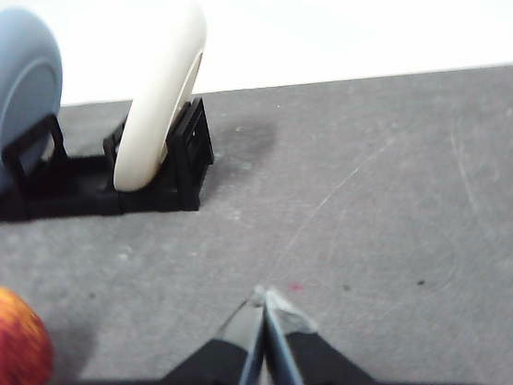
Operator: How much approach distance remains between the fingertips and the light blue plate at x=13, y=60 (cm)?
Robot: 29.2 centimeters
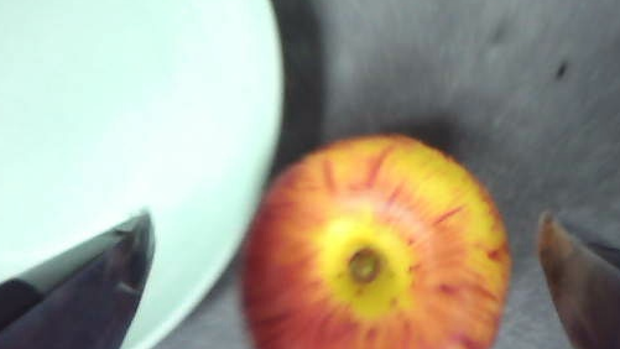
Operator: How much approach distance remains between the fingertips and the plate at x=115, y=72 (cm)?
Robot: 8.1 centimeters
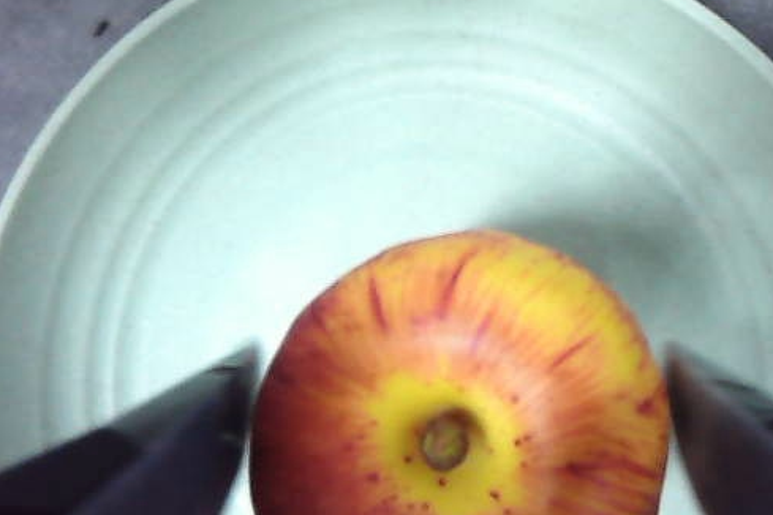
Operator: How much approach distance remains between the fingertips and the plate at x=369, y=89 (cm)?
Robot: 5.9 centimeters
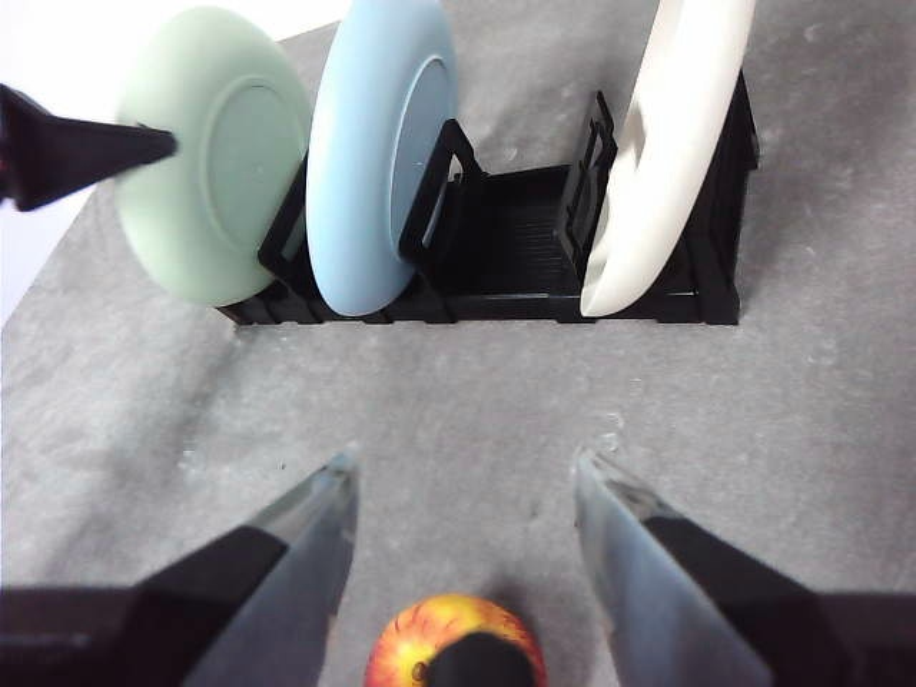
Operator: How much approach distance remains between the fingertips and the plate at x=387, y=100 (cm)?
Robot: 22.9 centimeters
